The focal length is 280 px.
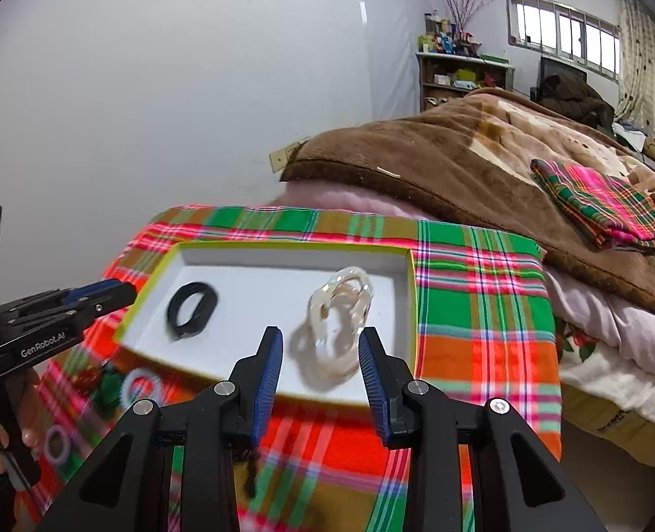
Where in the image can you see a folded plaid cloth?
(599, 207)

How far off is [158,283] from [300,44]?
121.3 centimetres

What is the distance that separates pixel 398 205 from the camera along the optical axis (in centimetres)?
38.9

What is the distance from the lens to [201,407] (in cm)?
6.6

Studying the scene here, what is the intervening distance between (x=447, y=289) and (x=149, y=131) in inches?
37.26

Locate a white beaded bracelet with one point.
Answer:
[141,385]

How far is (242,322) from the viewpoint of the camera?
0.254 meters

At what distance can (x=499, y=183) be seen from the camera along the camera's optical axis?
1.441 feet

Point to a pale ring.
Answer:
(58, 445)

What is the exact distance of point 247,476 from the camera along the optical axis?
152 mm

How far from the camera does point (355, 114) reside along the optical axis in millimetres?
1402

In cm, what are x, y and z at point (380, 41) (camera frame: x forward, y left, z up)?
(126.9, -34.2, 138.6)

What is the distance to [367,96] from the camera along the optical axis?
140.8 cm

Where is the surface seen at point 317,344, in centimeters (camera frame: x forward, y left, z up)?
(19.3, 0.7, -5.6)

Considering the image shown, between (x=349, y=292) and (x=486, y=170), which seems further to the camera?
(x=486, y=170)

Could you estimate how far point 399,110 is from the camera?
5.589 ft

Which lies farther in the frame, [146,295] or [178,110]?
[178,110]

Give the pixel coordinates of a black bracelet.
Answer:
(193, 308)

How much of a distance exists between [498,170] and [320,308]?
489mm

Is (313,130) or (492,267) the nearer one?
(492,267)

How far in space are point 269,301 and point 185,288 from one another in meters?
0.099
